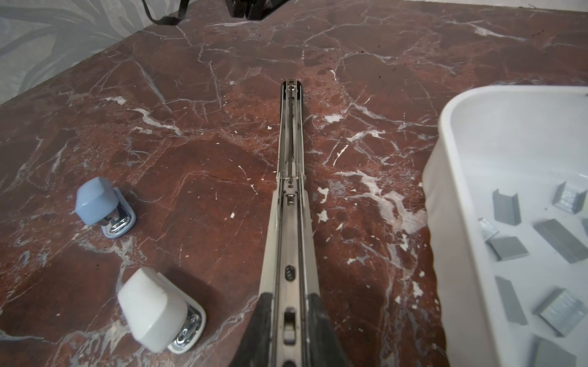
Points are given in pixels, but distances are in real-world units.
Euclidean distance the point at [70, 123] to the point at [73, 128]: 0.6 in
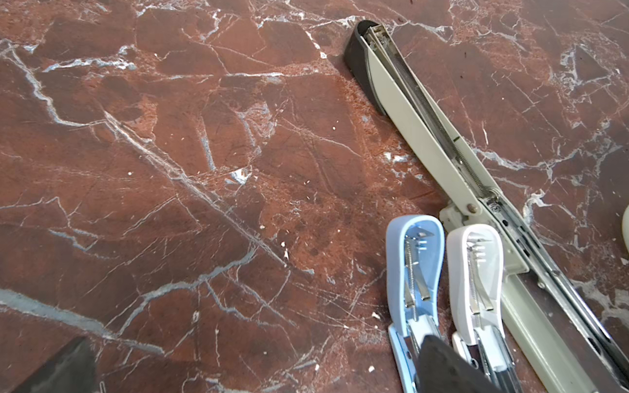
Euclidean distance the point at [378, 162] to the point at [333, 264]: 3.1 in
